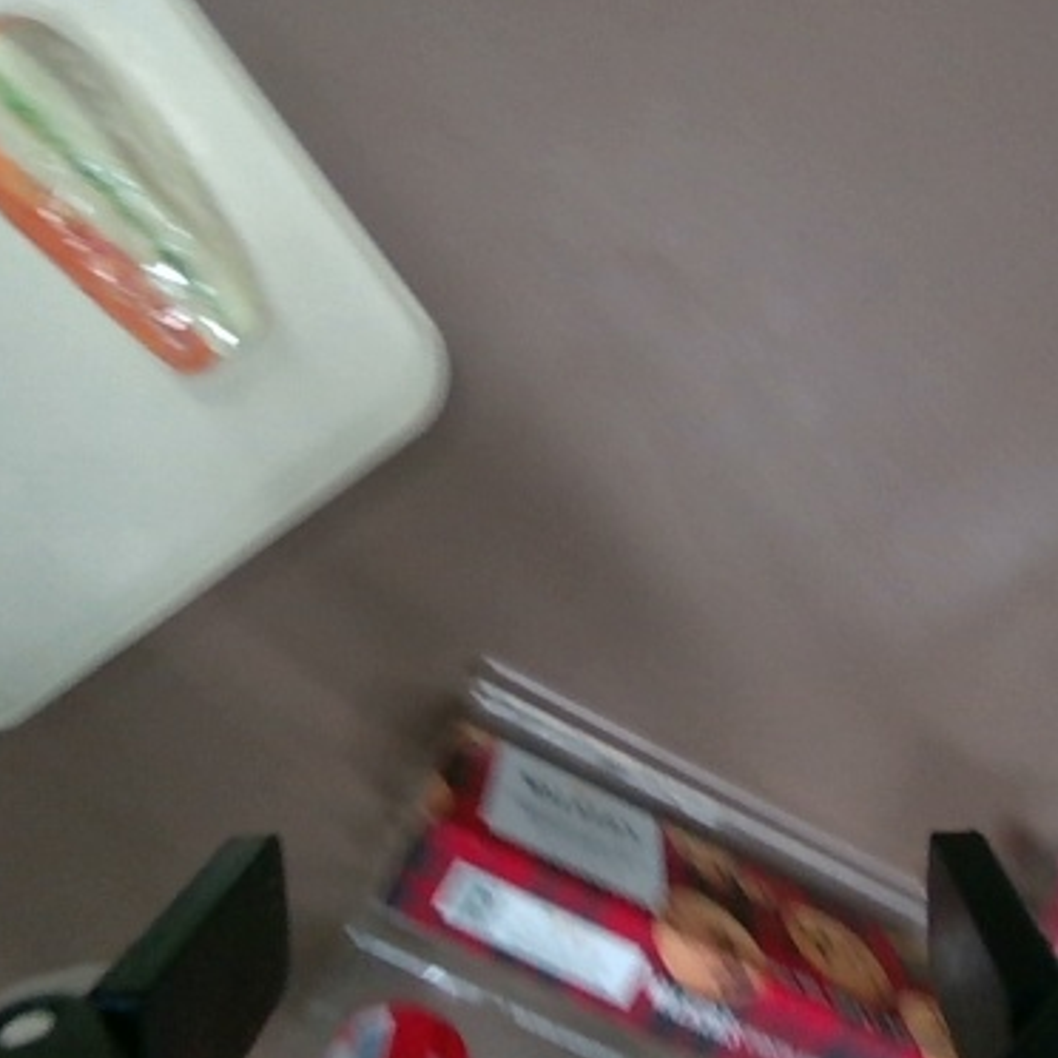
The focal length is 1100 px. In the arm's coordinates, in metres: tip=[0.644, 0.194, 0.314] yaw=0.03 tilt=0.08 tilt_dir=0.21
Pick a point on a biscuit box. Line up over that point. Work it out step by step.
Biscuit box: pixel (675, 908)
Going straight down, the gripper lands at: (608, 507)
Error right in the picture: about 0.020 m
Error up in the picture: about -0.133 m
Picture right, in the arm's axes = (cos(yaw), sin(yaw)) = (cos(0.03), sin(0.03)) = (1.000, 0.030)
Picture up, in the arm's axes = (-sin(yaw), cos(yaw)) = (-0.030, 1.000)
Move = error right * picture right + error up * picture up = 0.020 * (1.000, 0.030) + (-0.133) * (-0.030, 1.000) = (0.024, -0.132) m
Goal = tip + move = (0.644, 0.194) + (0.024, -0.132) = (0.668, 0.062) m
Length of the move = sqrt(0.024^2 + (-0.132)^2) = 0.134 m
Lined up already (within 0.02 m)? 0.134 >= 0.02, so no
